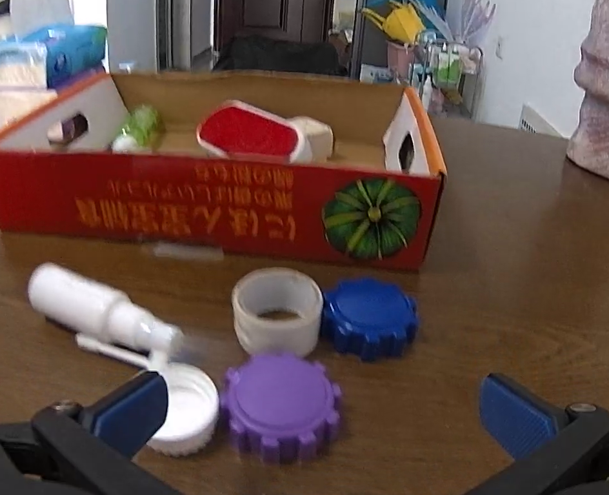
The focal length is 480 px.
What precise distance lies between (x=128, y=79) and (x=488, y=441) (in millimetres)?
480

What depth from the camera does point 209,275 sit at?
0.297 metres

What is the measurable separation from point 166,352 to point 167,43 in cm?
382.9

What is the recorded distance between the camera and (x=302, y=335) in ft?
0.765

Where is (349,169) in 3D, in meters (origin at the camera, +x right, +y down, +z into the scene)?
(0.025, -0.045, 0.271)

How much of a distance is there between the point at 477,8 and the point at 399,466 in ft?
7.481

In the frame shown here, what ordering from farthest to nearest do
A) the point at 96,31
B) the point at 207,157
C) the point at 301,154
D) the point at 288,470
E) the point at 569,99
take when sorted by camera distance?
the point at 569,99
the point at 96,31
the point at 301,154
the point at 207,157
the point at 288,470

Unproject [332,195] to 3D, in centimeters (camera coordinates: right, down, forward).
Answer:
(1.6, -3.1, 28.1)

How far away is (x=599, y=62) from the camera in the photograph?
44.6cm

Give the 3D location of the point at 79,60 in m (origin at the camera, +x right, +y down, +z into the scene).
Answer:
(-0.267, -0.221, 0.494)

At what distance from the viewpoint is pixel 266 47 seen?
5.597ft

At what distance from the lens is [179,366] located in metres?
0.212

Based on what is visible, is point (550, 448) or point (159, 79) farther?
point (159, 79)

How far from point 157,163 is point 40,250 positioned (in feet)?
0.384

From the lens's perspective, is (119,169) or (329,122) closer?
(119,169)

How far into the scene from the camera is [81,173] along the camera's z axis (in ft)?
0.945

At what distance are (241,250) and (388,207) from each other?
0.325ft

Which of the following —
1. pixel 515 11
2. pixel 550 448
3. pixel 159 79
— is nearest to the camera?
pixel 550 448

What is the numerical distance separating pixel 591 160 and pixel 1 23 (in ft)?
2.487

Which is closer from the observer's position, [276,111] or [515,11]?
[276,111]

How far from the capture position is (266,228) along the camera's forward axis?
0.986 feet

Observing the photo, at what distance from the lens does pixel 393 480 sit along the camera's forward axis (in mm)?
182

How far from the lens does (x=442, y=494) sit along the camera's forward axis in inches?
6.92
